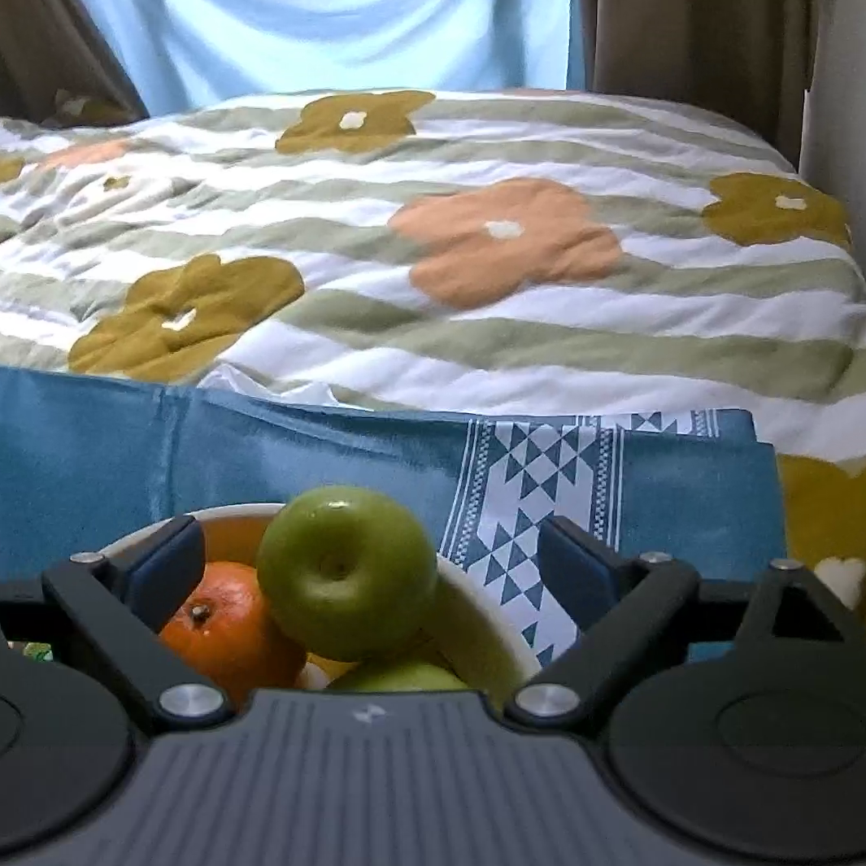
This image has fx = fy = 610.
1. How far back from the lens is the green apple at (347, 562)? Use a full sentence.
The estimated depth of the green apple at (347, 562) from the camera is 6.2 inches.
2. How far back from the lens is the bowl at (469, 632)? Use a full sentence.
The estimated depth of the bowl at (469, 632) from the camera is 7.0 inches.
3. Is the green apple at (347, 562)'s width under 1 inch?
No.
